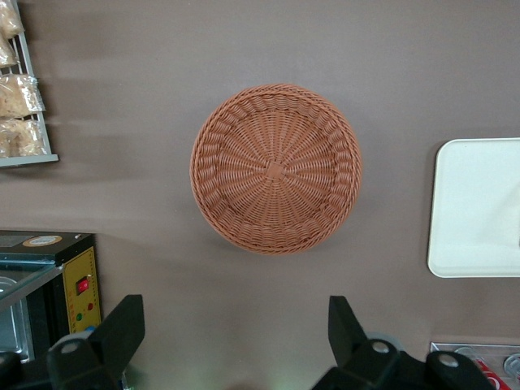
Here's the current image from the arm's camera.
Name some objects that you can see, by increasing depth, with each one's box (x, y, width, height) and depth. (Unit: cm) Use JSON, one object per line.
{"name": "clear plastic food bag", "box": [0, 74, 45, 44], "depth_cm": 55.0}
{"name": "gray metal rack", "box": [0, 0, 58, 167], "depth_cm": 55.4}
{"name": "clear plastic food bag", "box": [0, 131, 11, 27], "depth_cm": 55.6}
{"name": "clear plastic food bag", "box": [0, 119, 47, 38], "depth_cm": 56.9}
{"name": "round wicker basket", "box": [190, 84, 172, 170], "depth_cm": 57.7}
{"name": "white rectangular tray", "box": [428, 138, 92, 140], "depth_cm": 59.0}
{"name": "clear plastic container", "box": [430, 342, 90, 48], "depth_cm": 64.4}

